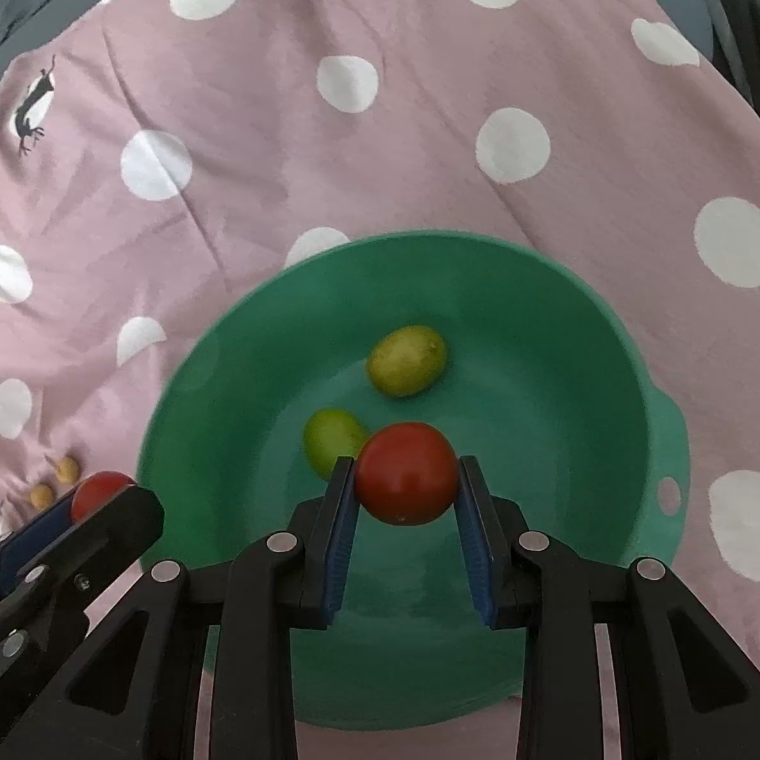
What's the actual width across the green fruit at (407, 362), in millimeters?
about 44 mm
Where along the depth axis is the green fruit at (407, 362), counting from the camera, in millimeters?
about 205 mm
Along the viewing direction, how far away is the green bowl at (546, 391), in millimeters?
about 186 mm
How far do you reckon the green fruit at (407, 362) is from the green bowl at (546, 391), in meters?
about 0.07 m
